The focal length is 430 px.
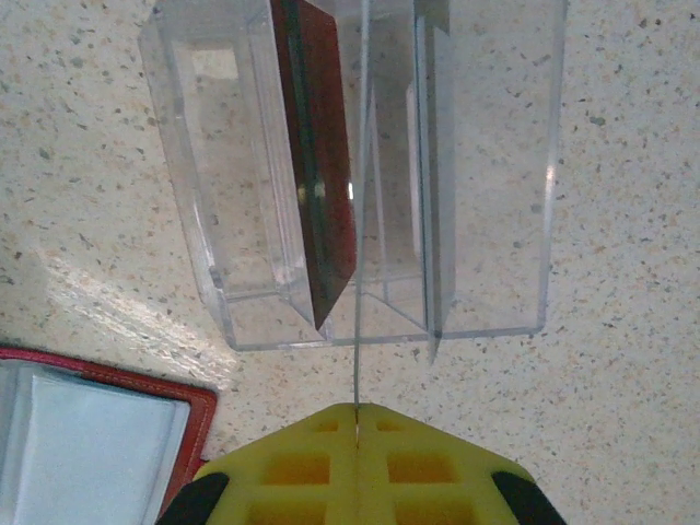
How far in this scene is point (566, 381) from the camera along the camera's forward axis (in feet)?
0.734

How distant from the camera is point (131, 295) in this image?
17.7cm

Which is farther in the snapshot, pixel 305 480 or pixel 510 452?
pixel 510 452

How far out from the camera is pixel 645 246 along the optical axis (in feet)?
0.663

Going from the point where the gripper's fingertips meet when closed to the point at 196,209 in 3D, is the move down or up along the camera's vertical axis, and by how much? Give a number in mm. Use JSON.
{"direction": "up", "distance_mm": 57}

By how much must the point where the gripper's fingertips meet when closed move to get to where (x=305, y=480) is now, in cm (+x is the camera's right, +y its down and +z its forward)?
(-0.9, 0.2, -2.1)

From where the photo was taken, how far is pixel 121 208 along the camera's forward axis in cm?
16.5

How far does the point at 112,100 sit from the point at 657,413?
12.22 inches

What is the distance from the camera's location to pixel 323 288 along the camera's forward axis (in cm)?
12.0

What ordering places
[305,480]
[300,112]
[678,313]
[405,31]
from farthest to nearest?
[678,313] > [405,31] > [300,112] > [305,480]

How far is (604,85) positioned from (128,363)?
0.765ft

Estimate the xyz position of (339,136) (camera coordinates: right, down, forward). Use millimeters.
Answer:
(-4, -44, 144)

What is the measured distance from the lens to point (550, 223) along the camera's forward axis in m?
0.191

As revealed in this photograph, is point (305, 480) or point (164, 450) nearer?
point (305, 480)

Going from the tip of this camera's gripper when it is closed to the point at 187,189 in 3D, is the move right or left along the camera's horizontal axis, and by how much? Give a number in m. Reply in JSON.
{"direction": "left", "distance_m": 0.065}

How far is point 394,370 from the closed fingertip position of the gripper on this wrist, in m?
0.117

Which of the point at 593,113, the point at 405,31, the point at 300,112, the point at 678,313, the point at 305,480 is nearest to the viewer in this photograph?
the point at 305,480

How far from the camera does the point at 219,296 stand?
182 millimetres

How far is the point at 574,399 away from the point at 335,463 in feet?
0.683

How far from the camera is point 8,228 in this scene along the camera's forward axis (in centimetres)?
16.1

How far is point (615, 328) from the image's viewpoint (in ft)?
0.710

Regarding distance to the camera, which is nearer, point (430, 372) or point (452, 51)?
point (452, 51)

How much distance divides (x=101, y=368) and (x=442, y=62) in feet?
0.619

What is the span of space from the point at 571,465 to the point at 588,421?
0.103ft

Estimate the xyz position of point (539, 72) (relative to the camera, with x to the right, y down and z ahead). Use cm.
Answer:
(7.4, -7.7, 16.8)

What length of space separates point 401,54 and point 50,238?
0.498ft

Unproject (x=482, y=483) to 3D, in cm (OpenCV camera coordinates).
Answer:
(1.8, 3.0, 5.9)
